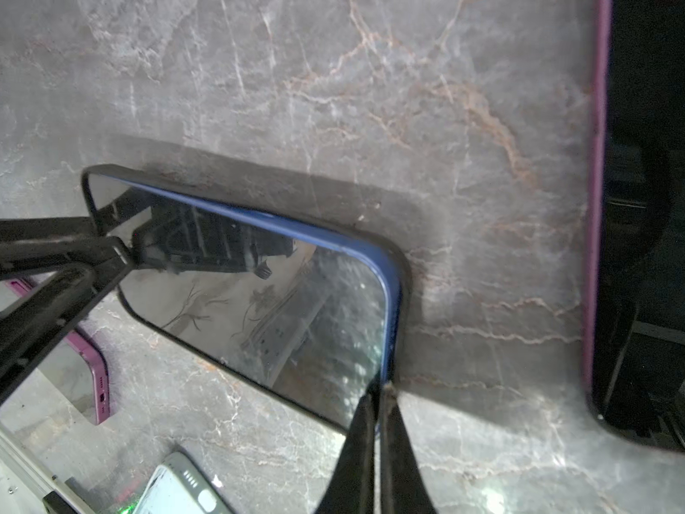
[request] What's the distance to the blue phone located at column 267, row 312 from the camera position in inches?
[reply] 4.6
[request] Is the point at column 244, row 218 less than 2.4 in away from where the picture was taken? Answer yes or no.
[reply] no
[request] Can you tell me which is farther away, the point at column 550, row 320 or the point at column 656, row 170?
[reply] point at column 550, row 320
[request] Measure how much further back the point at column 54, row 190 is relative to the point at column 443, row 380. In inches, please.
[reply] 3.9
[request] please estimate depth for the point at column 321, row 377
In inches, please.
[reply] 4.4
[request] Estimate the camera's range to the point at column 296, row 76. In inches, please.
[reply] 3.5
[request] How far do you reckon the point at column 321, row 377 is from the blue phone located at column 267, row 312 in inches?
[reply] 1.2
